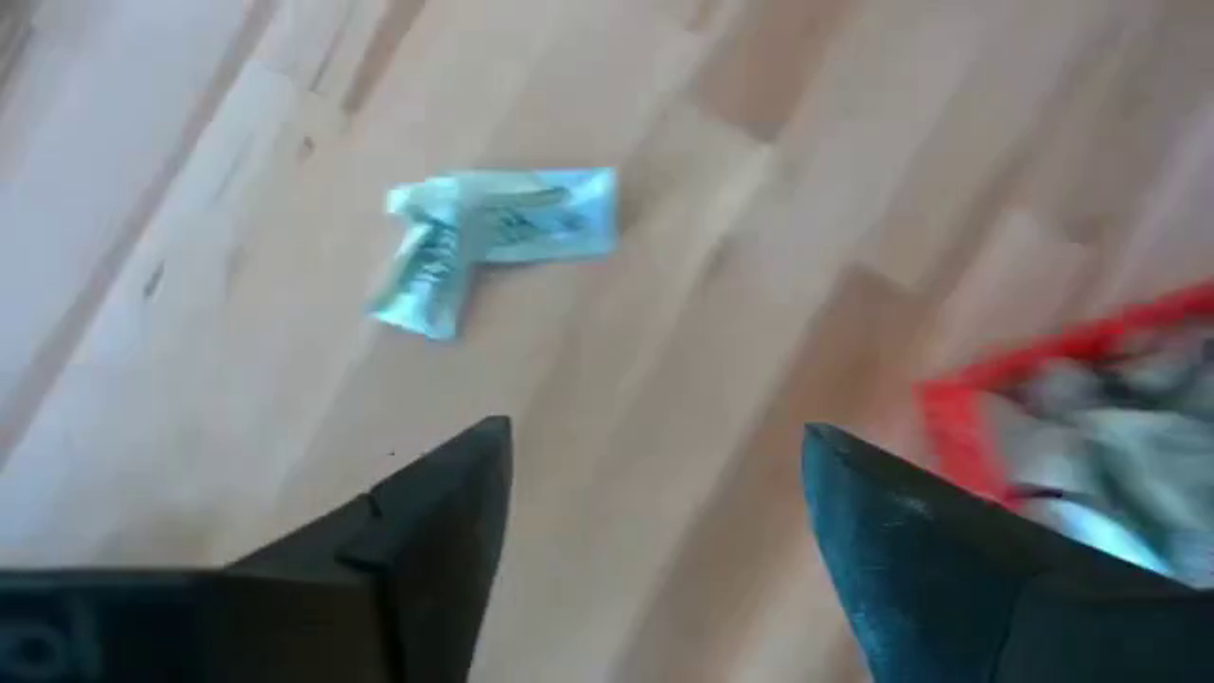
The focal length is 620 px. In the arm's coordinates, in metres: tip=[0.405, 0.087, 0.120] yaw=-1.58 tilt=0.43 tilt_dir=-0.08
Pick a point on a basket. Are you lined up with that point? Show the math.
Basket: pixel (1082, 410)
Going straight down, the gripper lands at: (631, 423)
Gap right in the image: about 0.141 m
Gap up in the image: about 0.004 m
Image right, in the arm's axes = (cos(yaw), sin(yaw)) = (cos(-1.58), sin(-1.58)) = (-0.009, -1.000)
Image up, in the arm's axes = (-sin(yaw), cos(yaw)) = (1.000, -0.009)
Move = gap right * image right + gap up * image up = 0.141 * (-0.009, -1.000) + 0.004 * (1.000, -0.009) = (0.003, -0.141) m
Target = tip + move = (0.405, 0.087) + (0.003, -0.141) = (0.408, -0.054) m
Distance to move = sqrt(0.003^2 + (-0.141)^2) = 0.141 m
Lined up (within 0.02 m)? 0.141 >= 0.02, so no
